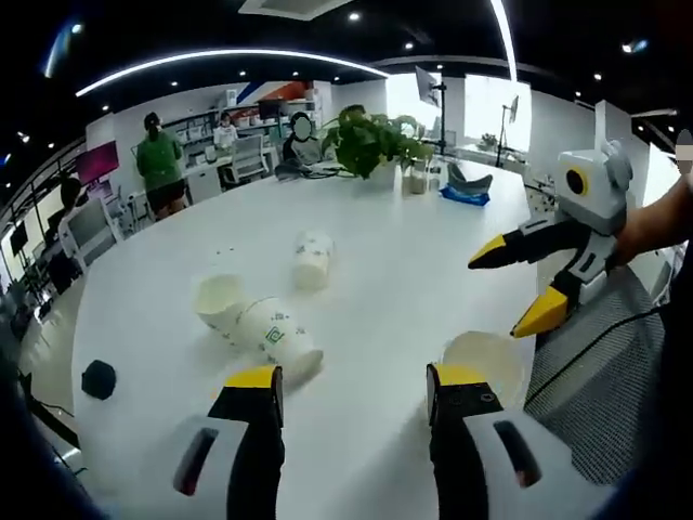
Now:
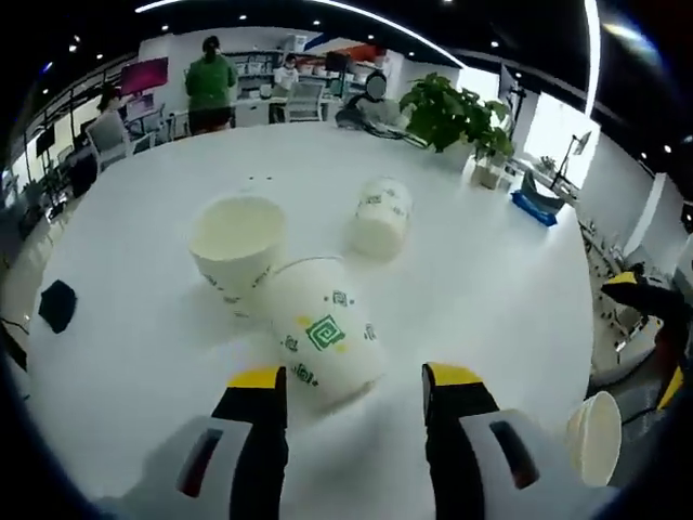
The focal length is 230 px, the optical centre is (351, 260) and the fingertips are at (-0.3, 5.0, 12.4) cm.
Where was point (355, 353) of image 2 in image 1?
[292, 342]
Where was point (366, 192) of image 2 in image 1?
[297, 243]
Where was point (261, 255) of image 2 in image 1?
[237, 304]
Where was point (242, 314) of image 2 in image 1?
[234, 343]
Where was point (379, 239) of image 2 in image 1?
[308, 277]
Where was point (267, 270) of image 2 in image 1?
[242, 311]
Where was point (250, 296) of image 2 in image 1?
[235, 330]
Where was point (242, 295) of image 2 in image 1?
[230, 331]
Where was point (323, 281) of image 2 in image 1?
[269, 310]
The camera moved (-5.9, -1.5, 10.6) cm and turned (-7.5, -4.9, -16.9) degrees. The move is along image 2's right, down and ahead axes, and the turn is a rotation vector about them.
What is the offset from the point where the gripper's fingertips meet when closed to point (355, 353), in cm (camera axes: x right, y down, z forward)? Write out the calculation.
In image 1: (292, 342)
Lens distortion: small
Without the rotation = (292, 342) rotated by (7.5, 4.9, 16.9) degrees = (298, 292)
Disparity in y = 292 − 353 = -61 px
Pixels from centre = 292 − 260 = 32 px
Depth = (focal length × move down − pixels from centre × move ahead) / disparity = (230 × (-1.5) − 32 × 10.6) / (-61) = (-345 − 339.2) / (-61) = -684.2 / (-61) = 11.2 cm
Right of the camera ≈ 0.2 cm
Down from the camera ≈ 4.9 cm
Offset = (right, down, depth) − fingertips = (0.2, 4.9, 11.2) − (-0.3, 5.0, 12.4) = (0.5, -0.1, -1.2) cm
Between the fingers? yes
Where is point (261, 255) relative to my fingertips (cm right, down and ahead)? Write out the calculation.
In image 1: (237, 304)
Lens distortion: too large to triangulate
Depth ≈ 13.1 cm
Right of the camera ≈ -5.4 cm
Down from the camera ≈ -0.3 cm
Offset = (right, down, depth) − fingertips = (-5.4, -0.3, 13.1) − (-0.3, 5.0, 12.4) = (-5.1, -5.3, 0.7) cm
Between the fingers? no
